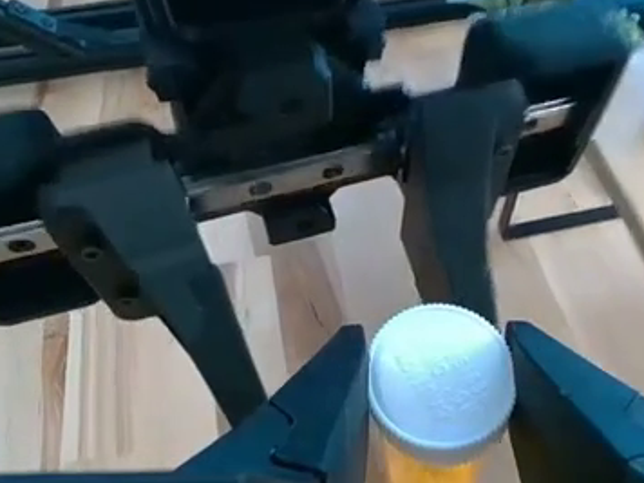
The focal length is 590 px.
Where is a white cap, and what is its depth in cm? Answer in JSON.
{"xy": [440, 393], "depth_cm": 9.7}
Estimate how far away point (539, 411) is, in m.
0.081
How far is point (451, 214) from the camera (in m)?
0.147
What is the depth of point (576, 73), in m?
0.161
